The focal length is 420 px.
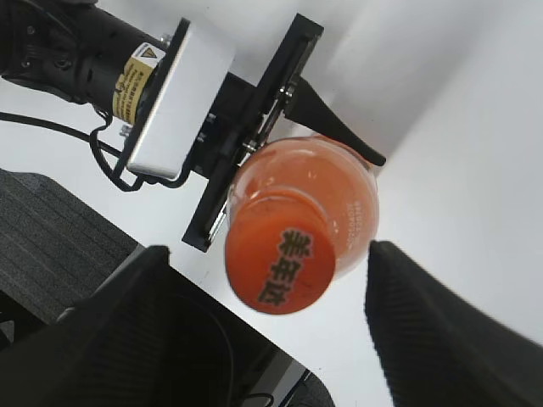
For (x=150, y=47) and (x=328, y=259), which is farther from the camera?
(x=150, y=47)

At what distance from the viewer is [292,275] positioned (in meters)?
0.110

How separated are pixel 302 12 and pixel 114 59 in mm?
154

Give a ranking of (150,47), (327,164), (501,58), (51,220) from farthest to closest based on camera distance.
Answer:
1. (51,220)
2. (501,58)
3. (150,47)
4. (327,164)

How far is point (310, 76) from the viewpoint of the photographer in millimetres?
330

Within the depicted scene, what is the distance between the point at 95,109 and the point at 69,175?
0.143m

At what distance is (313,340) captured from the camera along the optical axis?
14.26 inches

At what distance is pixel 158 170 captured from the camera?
0.621ft

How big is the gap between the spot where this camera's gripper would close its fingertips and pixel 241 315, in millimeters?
269

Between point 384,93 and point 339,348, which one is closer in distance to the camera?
point 384,93

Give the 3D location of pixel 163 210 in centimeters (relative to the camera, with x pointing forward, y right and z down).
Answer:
(37.4, -9.9, 2.1)

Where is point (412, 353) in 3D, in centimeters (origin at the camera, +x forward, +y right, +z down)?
(8.8, 2.9, 3.5)

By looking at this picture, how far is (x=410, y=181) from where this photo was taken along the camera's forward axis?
1.067 feet

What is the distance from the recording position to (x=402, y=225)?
33.2cm

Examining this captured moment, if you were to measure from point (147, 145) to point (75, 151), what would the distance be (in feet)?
0.777

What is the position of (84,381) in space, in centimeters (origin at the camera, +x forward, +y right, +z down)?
(6.8, -3.1, 3.1)

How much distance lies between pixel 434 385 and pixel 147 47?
0.230m

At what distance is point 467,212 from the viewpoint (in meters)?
0.320

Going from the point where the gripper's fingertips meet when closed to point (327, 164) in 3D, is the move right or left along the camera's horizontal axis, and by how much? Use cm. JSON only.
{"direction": "right", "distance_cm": 2.1}

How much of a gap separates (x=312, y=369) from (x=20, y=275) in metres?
1.192

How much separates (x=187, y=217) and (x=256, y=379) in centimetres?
50.0

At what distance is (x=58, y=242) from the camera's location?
3.946 ft

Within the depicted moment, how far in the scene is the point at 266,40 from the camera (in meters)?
0.332

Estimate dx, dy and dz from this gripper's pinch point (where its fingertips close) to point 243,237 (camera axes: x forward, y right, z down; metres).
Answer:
(-0.010, -0.007, -0.012)

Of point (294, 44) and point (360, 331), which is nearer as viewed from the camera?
point (294, 44)

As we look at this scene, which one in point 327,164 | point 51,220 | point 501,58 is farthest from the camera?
point 51,220

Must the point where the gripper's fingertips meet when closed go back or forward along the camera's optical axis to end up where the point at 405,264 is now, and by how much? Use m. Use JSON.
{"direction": "back", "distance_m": 0.020}
